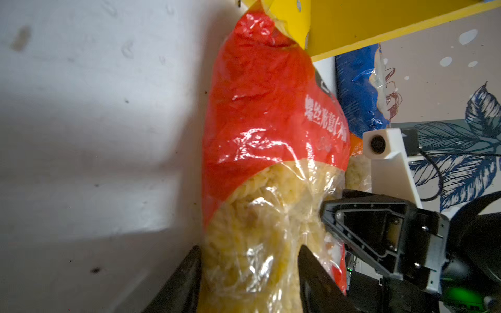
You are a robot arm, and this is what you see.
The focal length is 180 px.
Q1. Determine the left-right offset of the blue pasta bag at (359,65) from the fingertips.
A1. right 18.7 cm

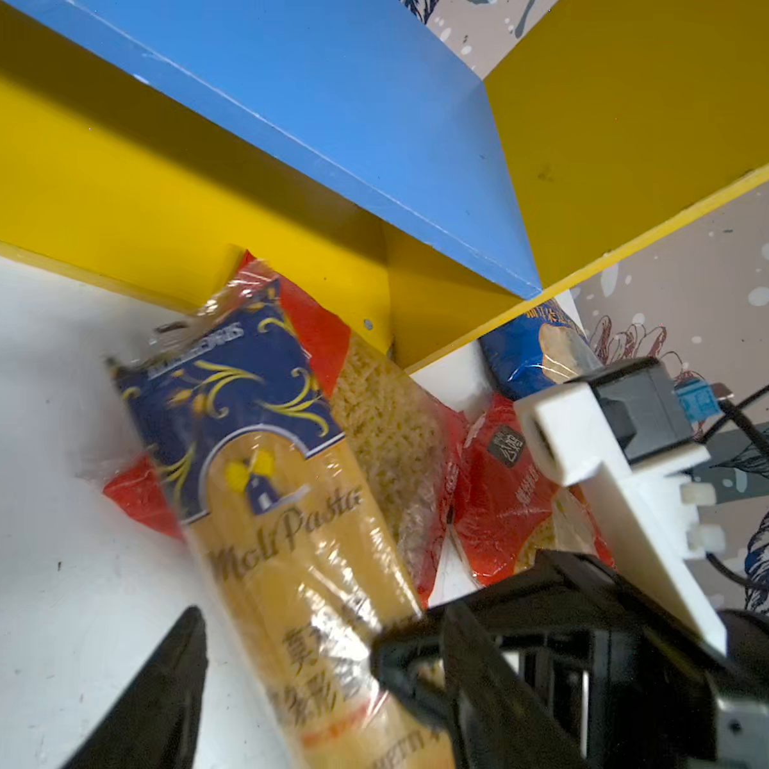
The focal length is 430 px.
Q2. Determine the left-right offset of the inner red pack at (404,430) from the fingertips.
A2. right 6.0 cm

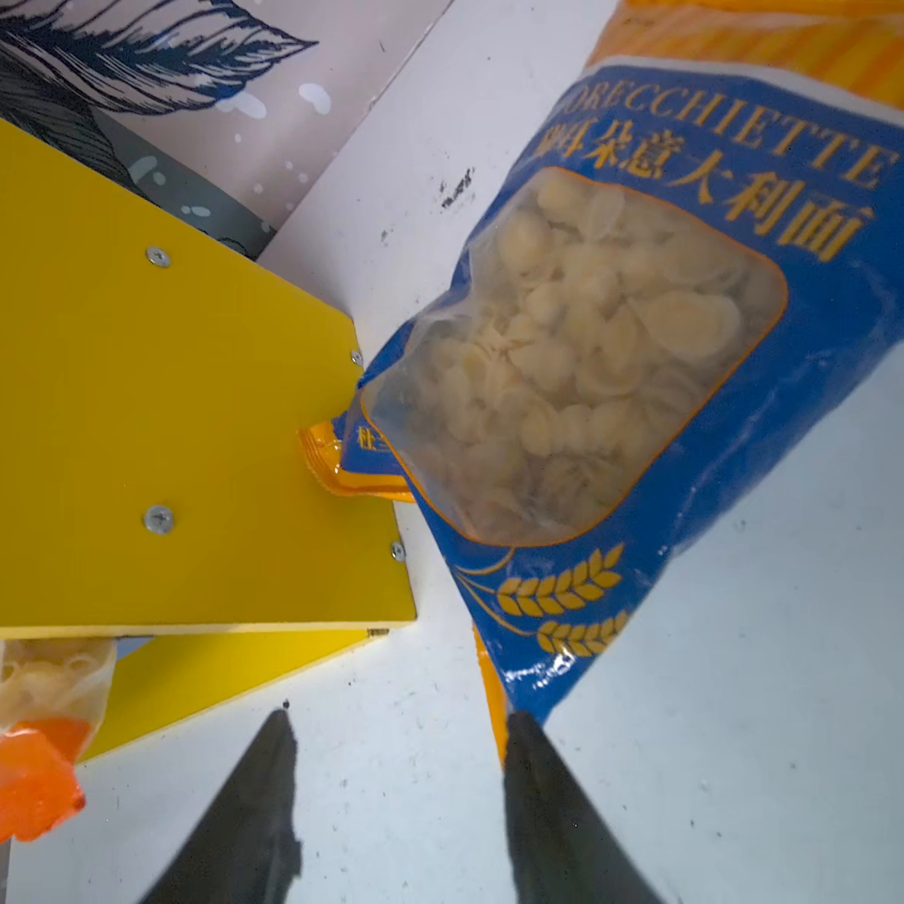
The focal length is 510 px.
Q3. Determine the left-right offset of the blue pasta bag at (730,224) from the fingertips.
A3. right 9.9 cm

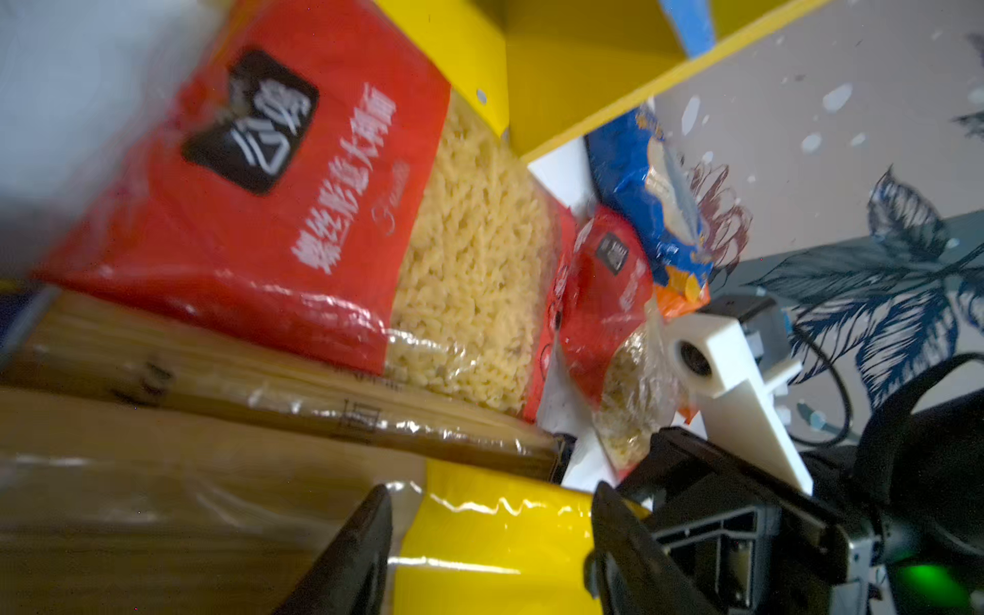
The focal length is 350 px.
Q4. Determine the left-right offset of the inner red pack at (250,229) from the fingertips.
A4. left 7.3 cm

